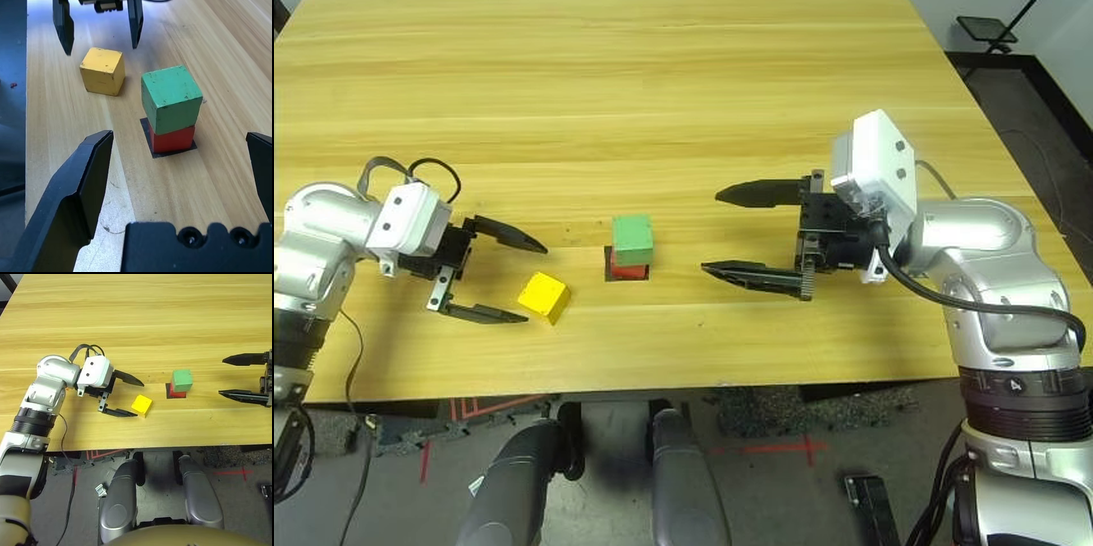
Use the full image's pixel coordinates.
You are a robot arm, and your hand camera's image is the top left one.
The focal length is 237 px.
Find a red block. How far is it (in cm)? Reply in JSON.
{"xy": [172, 140], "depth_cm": 22.8}
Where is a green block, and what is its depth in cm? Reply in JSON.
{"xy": [172, 99], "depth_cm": 18.8}
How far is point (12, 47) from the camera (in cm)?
146.5
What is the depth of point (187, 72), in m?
0.205
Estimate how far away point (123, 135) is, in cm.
25.2
